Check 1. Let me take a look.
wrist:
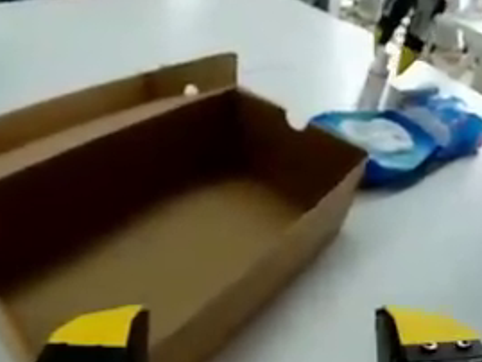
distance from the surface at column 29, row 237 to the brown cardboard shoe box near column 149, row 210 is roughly 0.11 meters
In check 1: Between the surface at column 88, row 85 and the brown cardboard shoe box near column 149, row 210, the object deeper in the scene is the surface at column 88, row 85.
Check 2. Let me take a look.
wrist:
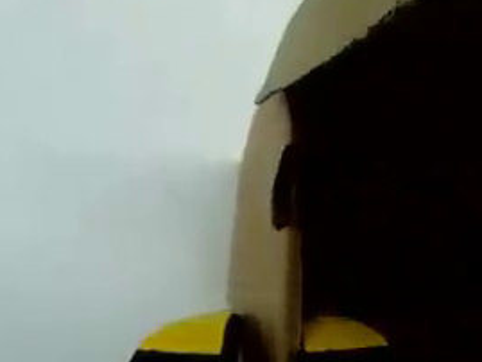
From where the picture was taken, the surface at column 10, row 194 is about 0.17 meters away.
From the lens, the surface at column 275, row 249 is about 0.11 meters away.
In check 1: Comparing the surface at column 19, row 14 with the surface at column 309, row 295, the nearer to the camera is the surface at column 309, row 295.
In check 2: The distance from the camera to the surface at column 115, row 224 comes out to 0.18 meters.
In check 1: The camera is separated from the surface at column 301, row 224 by 0.24 meters.
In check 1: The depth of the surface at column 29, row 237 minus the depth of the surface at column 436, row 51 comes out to -3.05 meters.
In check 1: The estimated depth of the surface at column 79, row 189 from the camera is 0.28 meters.
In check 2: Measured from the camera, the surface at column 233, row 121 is 0.23 meters away.
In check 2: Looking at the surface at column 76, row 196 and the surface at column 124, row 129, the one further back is the surface at column 124, row 129.
